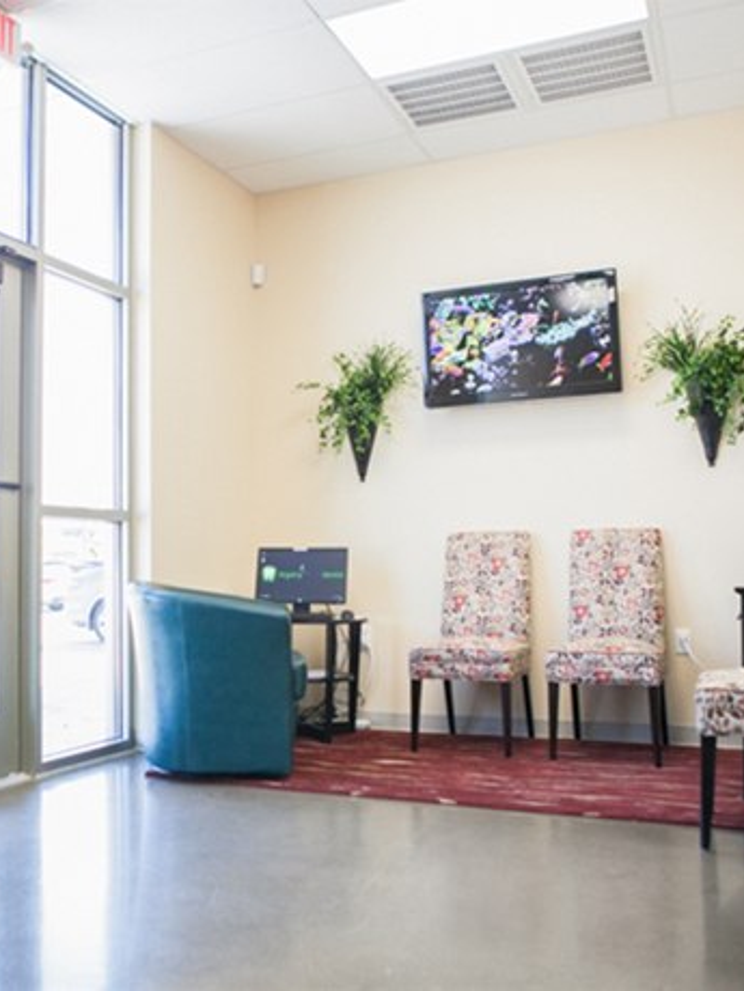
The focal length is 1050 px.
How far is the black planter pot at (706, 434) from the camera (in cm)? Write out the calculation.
Edge pixels: (699, 407), (715, 466)
Physical span ≈ 29.1 cm
Apparent span = √((715 - 699)² + (466 - 407)²) = 61 px
Distance = focal length · physical span / apparent span = 1050 · 29.1 / 61 = 500.9 cm
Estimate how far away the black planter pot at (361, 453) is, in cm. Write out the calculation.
Edge pixels: (367, 425), (359, 482)
Physical span ≈ 31.4 cm
Apparent span = √((367 - 359)² + (482 - 425)²) = 58 px
Distance = focal length · physical span / apparent span = 1050 · 31.4 / 58 = 568.4 cm
